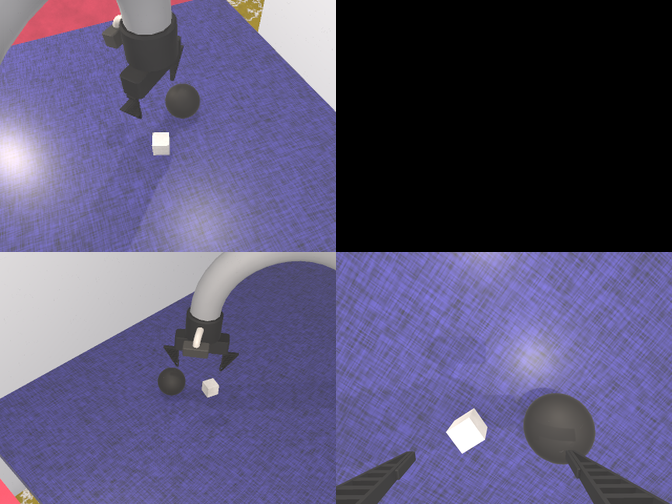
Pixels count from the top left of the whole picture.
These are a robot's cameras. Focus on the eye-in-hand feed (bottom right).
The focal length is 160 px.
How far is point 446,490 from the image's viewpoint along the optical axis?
201 mm

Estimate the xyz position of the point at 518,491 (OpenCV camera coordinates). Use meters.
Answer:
(0.020, 0.148, 0.203)

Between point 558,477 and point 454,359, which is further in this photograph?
point 558,477

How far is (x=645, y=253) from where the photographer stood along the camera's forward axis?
0.165 m

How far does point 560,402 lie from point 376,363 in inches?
8.00

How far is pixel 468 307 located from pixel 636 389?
219mm

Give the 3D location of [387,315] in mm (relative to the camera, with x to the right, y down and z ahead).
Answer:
(-128, -69, 170)

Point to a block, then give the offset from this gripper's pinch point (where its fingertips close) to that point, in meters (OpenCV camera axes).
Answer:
(468, 431), offset (-0.029, 0.008, 0.066)

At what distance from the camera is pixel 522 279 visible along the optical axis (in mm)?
167

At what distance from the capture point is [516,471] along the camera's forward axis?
199 mm

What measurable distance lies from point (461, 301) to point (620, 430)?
24.3cm

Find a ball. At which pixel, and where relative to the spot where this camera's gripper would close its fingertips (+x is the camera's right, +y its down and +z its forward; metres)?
(558, 427), offset (0.052, -0.007, 0.030)

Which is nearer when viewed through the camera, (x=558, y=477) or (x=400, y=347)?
(x=400, y=347)

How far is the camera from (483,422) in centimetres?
18.7

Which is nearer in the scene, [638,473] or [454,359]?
[454,359]

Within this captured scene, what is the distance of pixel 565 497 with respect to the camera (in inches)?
8.06

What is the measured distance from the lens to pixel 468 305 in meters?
0.170

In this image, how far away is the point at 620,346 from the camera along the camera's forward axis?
179mm

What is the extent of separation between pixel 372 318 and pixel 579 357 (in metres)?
0.235
